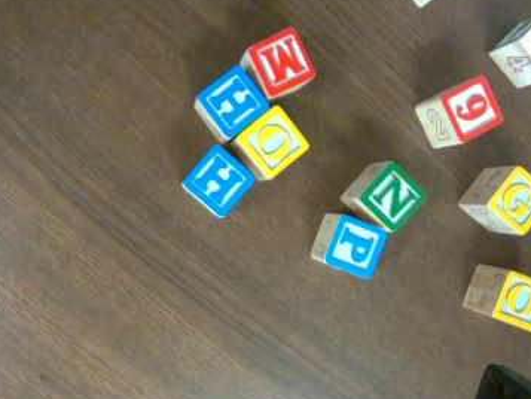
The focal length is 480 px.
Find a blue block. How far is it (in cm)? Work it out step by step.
Pixel: (222, 180)
Edge pixels: (198, 163), (240, 199)
Size in the image = sqrt((240 - 198)^2 + (199 - 163)^2) = 55 px
Actual size ≈ 3.1 cm
Distance from the camera = focal length * actual size / size in the image = 480 * 3.1 / 55 = 27.1 cm
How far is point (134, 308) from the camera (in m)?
0.303
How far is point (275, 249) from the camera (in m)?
0.307
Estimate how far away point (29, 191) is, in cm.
29.4
